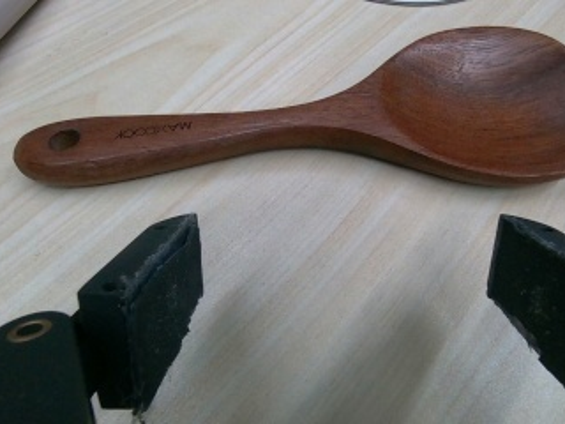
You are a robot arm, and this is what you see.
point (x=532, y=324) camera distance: 7.6 cm
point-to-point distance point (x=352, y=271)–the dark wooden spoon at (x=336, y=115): 5.5 cm
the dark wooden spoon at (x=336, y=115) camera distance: 13.5 cm
